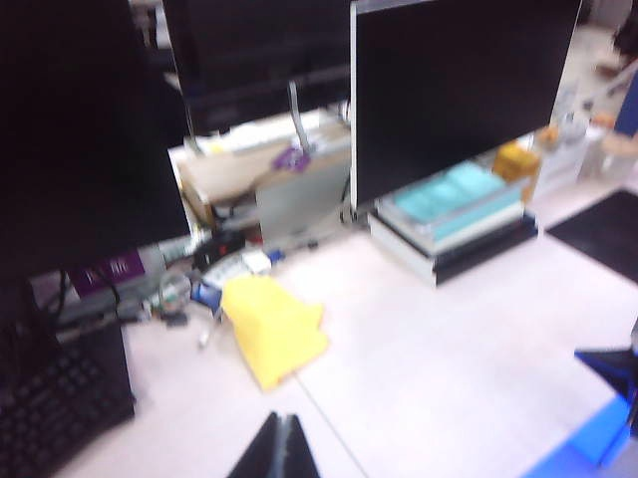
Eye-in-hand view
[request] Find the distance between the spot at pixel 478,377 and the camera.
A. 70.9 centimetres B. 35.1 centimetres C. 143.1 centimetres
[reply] A.
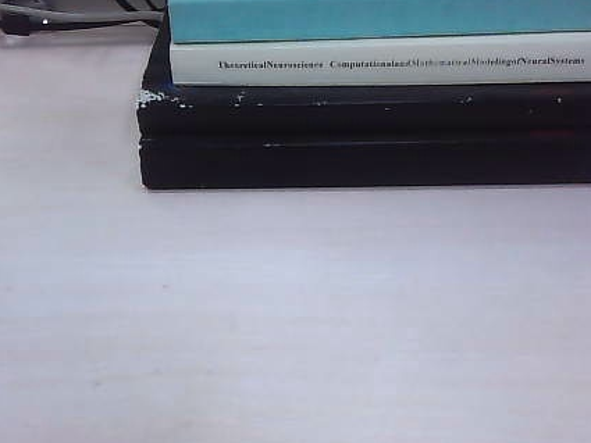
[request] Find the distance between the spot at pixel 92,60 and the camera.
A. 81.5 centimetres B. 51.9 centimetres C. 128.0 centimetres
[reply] B.
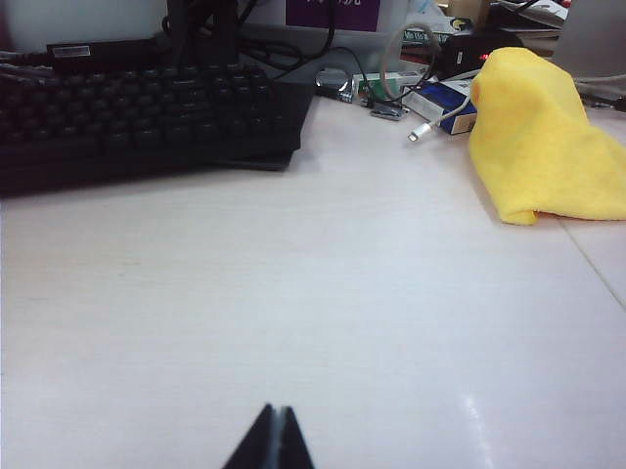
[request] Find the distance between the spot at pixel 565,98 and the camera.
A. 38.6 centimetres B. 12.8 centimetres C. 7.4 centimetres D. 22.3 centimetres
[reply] A.
